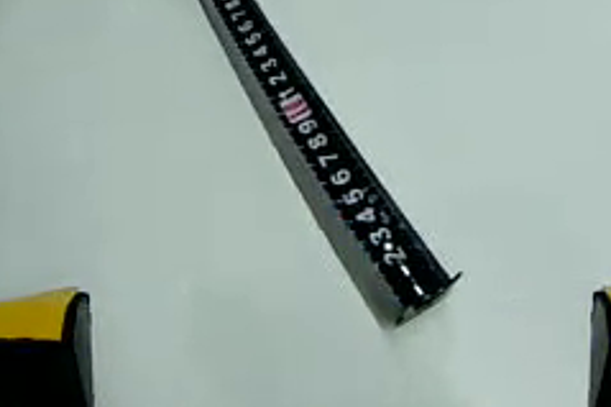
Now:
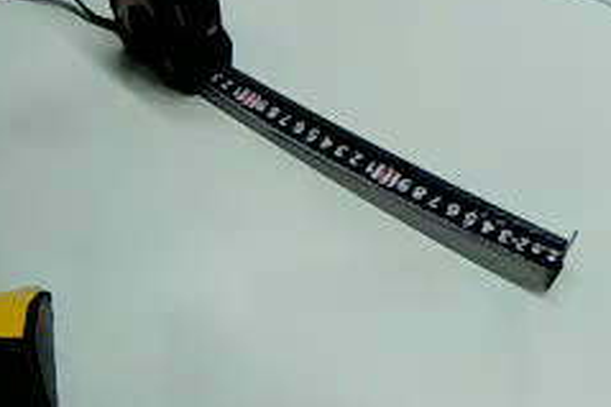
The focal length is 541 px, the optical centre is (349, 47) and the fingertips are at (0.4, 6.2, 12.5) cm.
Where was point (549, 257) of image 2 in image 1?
[417, 287]
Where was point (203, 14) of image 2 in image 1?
out of view
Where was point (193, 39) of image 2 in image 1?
out of view
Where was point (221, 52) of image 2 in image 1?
out of view
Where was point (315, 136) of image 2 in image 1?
[254, 41]
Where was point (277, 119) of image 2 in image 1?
[231, 11]
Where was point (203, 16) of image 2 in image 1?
out of view
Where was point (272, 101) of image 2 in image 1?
out of view
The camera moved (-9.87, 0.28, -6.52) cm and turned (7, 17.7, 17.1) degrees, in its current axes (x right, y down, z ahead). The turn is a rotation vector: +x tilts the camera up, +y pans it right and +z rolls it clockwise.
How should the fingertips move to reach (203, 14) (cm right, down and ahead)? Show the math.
Match in image 1: out of view, so can't triangulate
Depth by eye ~ 32.4 cm
Right of the camera ~ -9.0 cm
Down from the camera ~ -2.0 cm
Offset = (right, down, depth) - fingertips = (-9.0, -2.0, 32.4) - (0.4, 6.2, 12.5) = (-9.4, -8.2, 19.9) cm
Would closing now pinch that exact spot? no
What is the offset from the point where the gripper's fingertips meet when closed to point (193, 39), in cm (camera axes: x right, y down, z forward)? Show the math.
Match in image 1: out of view, so can't triangulate
Depth by eye ~ 32.3 cm
Right of the camera ~ -9.6 cm
Down from the camera ~ -0.5 cm
Offset = (right, down, depth) - fingertips = (-9.6, -0.5, 32.3) - (0.4, 6.2, 12.5) = (-10.0, -6.7, 19.8) cm
Would closing now pinch that exact spot? no
